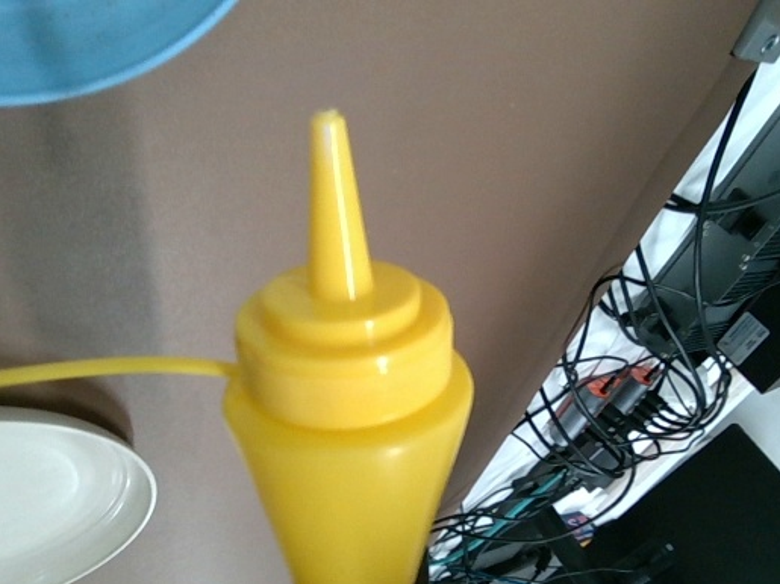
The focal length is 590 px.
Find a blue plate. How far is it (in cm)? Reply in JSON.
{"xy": [8, 52], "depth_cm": 17.6}
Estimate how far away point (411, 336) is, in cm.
8.6
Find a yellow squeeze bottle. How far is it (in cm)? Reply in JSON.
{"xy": [352, 392], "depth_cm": 8.3}
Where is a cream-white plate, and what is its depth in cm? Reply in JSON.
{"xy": [38, 495], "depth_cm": 34.3}
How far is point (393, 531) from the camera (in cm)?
9.8
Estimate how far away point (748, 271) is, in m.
0.480
